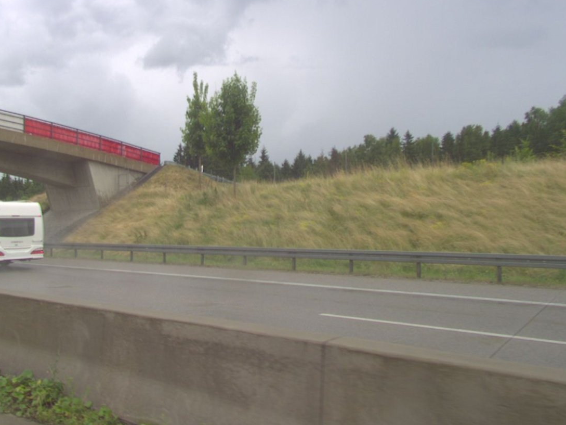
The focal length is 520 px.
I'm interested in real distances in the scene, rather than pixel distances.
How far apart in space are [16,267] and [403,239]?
44.9 ft

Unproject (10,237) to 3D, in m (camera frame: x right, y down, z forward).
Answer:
(-8.84, 0.80, 15.64)

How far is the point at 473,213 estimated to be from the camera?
817 inches

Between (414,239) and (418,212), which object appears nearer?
(414,239)

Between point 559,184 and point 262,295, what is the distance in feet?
45.5

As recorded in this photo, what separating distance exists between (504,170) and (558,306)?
42.6 feet

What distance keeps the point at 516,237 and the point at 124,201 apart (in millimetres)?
23675

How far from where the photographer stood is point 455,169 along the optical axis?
23.7m

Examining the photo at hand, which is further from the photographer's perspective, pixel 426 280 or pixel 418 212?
pixel 418 212

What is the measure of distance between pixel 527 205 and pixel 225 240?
1207 cm

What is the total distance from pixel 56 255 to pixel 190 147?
2185cm

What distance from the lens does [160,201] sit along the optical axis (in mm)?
32182

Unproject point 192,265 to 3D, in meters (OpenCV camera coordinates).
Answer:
(-3.54, 2.02, 19.91)

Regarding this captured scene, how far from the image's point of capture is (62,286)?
13137 mm

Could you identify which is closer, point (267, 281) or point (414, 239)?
point (267, 281)

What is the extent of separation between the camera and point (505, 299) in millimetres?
11487

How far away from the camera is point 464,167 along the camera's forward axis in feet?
78.5

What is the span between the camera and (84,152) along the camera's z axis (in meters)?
33.2

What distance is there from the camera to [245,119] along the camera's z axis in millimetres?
28239

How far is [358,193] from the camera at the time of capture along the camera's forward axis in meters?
24.8

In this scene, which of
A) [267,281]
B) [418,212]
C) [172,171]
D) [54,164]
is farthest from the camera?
[172,171]

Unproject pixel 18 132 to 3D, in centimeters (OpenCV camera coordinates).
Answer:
(-1593, -474, 2926)

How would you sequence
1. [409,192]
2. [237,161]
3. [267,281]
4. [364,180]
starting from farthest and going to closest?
[237,161], [364,180], [409,192], [267,281]
